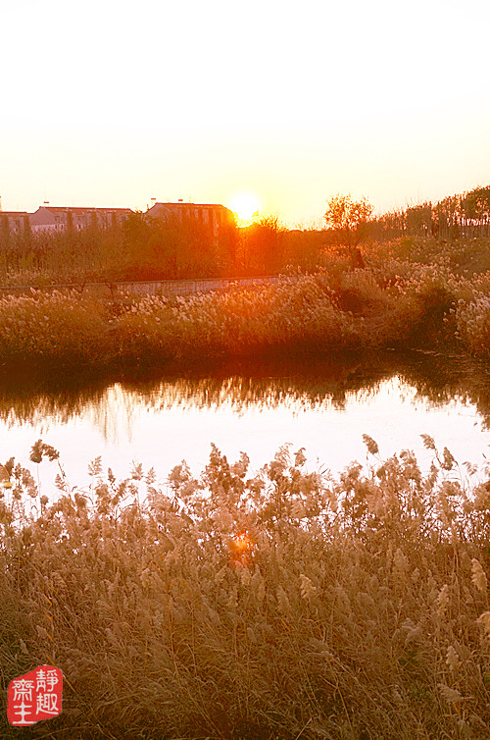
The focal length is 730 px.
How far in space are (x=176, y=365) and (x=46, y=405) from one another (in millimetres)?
3704

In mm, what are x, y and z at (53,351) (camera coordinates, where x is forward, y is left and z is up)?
(15797, 4145, 392)

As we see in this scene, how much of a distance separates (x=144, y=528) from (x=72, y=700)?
1312 mm

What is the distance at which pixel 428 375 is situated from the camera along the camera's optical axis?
44.4 feet

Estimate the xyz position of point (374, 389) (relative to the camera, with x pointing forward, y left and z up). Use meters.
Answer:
(12.66, -2.25, -0.33)

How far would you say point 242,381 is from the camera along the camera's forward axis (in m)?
13.8

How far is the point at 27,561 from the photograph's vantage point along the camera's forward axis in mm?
4434

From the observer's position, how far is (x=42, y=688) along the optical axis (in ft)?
11.0

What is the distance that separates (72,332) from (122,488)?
11859 millimetres

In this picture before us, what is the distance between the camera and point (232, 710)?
3145 millimetres

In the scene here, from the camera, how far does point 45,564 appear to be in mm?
4109

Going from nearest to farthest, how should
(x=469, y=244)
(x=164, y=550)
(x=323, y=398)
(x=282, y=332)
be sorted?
(x=164, y=550)
(x=323, y=398)
(x=282, y=332)
(x=469, y=244)

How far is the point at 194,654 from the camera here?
129 inches

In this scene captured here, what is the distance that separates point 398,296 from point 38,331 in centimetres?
906

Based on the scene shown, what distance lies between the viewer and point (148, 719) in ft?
10.5

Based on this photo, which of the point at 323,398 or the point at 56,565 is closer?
the point at 56,565

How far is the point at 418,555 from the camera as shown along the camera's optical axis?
4043 millimetres

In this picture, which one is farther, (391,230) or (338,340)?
(391,230)

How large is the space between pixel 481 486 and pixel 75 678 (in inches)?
89.1

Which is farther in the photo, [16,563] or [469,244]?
[469,244]

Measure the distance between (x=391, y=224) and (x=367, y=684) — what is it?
47.0m

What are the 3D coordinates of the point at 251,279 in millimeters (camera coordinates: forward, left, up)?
(29016, -253, 3603)

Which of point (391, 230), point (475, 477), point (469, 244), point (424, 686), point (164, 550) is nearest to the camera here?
point (424, 686)
